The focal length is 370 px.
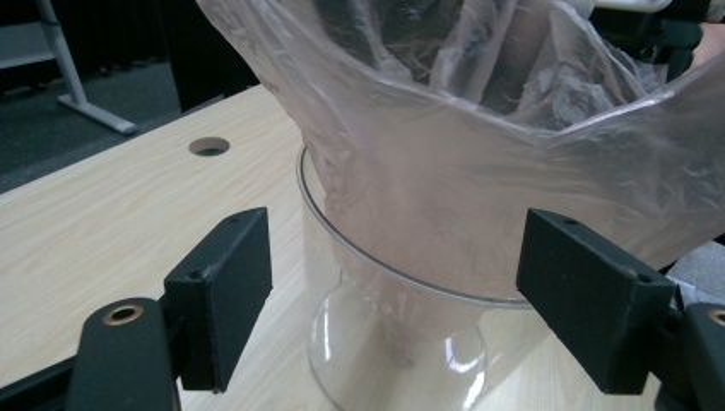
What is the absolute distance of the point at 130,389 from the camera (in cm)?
4.8

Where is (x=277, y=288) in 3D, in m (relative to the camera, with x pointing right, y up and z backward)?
(-0.073, -0.071, -0.320)

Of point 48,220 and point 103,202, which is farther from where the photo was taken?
point 103,202

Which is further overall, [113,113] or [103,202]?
[113,113]

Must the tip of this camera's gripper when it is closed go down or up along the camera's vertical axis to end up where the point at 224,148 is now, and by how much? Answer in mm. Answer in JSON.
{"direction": "up", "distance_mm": 83}

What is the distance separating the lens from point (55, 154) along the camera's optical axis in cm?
155.6

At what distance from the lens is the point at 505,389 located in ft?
0.899

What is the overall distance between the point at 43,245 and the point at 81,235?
1.09 inches

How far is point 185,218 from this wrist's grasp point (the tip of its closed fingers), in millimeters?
320

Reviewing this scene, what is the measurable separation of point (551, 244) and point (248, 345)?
0.248 m

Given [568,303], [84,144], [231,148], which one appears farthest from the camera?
[84,144]

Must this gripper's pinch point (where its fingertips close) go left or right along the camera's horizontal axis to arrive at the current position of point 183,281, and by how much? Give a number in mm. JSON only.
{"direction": "left", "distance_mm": 42}

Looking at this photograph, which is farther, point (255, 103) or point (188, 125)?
point (255, 103)

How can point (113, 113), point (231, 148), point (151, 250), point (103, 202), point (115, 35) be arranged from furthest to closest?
point (115, 35), point (113, 113), point (231, 148), point (103, 202), point (151, 250)

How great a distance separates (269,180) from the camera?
438mm

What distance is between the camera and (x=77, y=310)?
281 millimetres

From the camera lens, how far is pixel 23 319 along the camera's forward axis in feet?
0.890

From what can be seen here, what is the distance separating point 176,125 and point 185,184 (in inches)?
5.59

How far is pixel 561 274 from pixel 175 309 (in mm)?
81

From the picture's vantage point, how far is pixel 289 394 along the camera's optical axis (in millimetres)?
252

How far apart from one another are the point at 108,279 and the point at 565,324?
0.342 meters

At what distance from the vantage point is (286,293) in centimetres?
31.6

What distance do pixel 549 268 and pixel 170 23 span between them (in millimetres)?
1638

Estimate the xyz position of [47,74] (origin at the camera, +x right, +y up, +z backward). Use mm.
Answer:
(-1697, 705, -1980)

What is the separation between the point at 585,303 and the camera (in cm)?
7.5

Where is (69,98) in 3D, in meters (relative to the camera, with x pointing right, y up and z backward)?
(-1.487, 0.544, -1.865)

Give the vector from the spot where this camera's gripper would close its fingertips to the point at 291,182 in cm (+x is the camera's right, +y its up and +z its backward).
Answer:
(-9.4, 3.5, -32.6)
